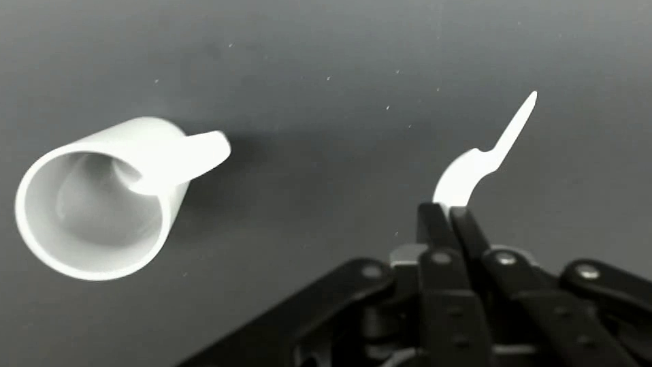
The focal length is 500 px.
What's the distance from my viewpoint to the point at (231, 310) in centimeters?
47.0 centimetres

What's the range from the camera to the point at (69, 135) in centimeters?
41.5 centimetres

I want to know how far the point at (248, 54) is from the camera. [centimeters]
40.2 centimetres

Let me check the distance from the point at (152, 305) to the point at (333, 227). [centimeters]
17.8 centimetres

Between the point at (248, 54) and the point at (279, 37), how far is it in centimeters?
2.8 centimetres

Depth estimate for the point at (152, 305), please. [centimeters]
46.4 centimetres

